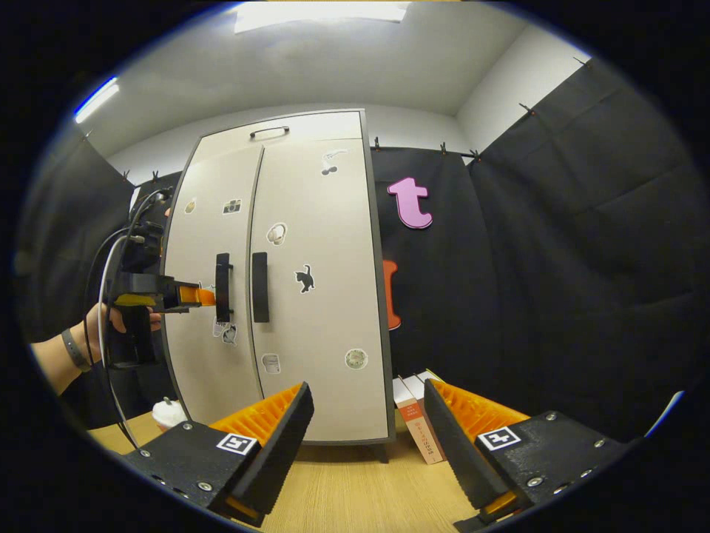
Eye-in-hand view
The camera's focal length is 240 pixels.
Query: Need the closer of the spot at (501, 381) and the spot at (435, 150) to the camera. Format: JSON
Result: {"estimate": "spot at (501, 381)"}
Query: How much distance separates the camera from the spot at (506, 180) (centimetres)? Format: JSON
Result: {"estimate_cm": 84.9}
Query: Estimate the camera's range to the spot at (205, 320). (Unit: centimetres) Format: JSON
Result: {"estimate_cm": 43.4}
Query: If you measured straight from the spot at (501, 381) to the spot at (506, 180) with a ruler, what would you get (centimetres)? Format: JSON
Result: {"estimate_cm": 102.5}
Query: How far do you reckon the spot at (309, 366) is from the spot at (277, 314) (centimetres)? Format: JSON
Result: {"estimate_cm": 13.3}
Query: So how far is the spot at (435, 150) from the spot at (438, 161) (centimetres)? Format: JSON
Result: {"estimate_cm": 9.4}
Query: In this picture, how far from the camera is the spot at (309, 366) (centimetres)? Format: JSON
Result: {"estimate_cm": 42.1}
